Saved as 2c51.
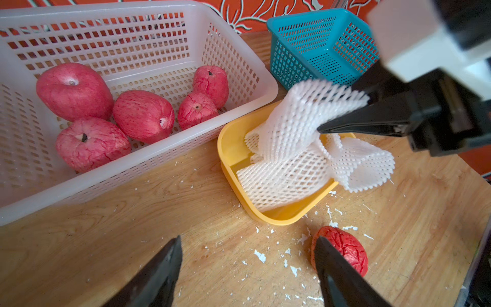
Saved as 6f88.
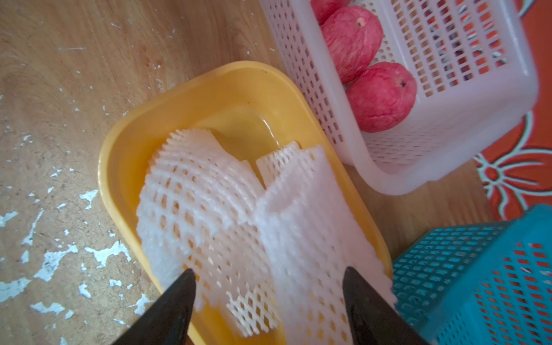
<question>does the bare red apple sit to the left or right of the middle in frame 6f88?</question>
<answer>right</answer>
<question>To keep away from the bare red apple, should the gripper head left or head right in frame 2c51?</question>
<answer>right</answer>
